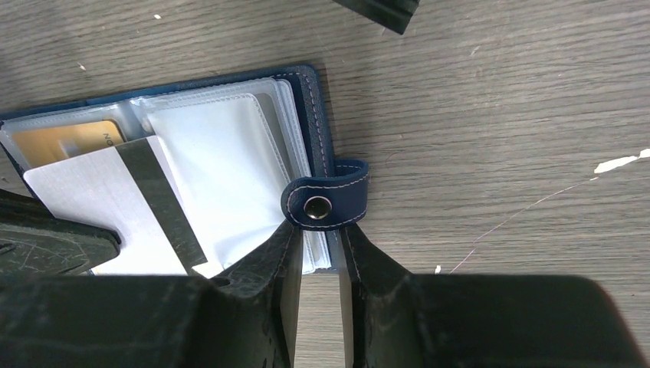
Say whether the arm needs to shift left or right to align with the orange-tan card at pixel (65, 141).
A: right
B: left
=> B
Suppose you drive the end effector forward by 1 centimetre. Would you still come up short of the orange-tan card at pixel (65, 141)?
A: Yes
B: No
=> A
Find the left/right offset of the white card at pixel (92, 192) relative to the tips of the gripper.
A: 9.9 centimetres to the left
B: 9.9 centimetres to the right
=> A
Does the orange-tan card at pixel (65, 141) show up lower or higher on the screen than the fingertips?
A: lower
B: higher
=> B
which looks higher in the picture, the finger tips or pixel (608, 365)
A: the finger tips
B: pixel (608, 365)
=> A
